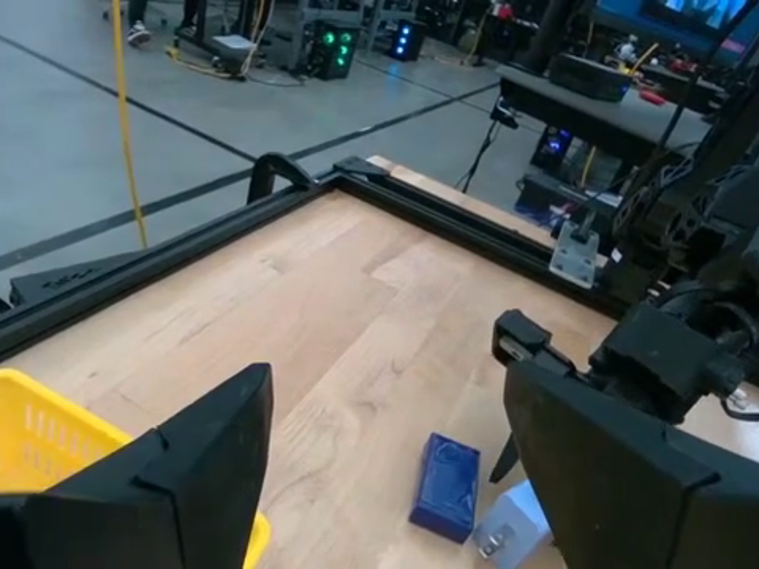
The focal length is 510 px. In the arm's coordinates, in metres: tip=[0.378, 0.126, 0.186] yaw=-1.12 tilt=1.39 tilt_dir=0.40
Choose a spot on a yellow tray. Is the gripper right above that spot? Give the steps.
Yellow tray: at (7, 437)
Going straight down, the gripper lands: below the picture
Error right in the picture ≈ -0.135 m
Error up in the picture ≈ 0.092 m
Picture right, in the arm's axes = (cos(yaw), sin(yaw)) = (cos(-1.12), sin(-1.12)) = (0.436, -0.900)
Picture up, in the arm's axes = (-sin(yaw), cos(yaw)) = (0.900, 0.436)
Move = error right · picture right + error up · picture up = -0.135 · (0.436, -0.900) + 0.092 · (0.900, 0.436) = (0.024, 0.162) m
Target = tip + move = (0.378, 0.126) + (0.024, 0.162) = (0.402, 0.288) m
Length of the move = √(0.024² + 0.162²) = 0.164 m
Lined up (within 0.02 m)? 0.164 ≥ 0.02, so no
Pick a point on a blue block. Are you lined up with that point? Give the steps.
Blue block: at (441, 512)
Going straight down, the gripper lands: below the picture
Error right in the picture ≈ 0.096 m
Error up in the picture ≈ 0.101 m
Picture right, in the arm's axes = (cos(yaw), sin(yaw)) = (cos(-1.12), sin(-1.12)) = (0.436, -0.900)
Picture up, in the arm's axes = (-sin(yaw), cos(yaw)) = (0.900, 0.436)
Move = error right · picture right + error up · picture up = 0.096 · (0.436, -0.900) + 0.101 · (0.900, 0.436) = (0.133, -0.042) m
Target = tip + move = (0.378, 0.126) + (0.133, -0.042) = (0.511, 0.084) m
Length of the move = √(0.133² + (-0.042)²) = 0.139 m
Lined up (within 0.02 m)? 0.139 ≥ 0.02, so no
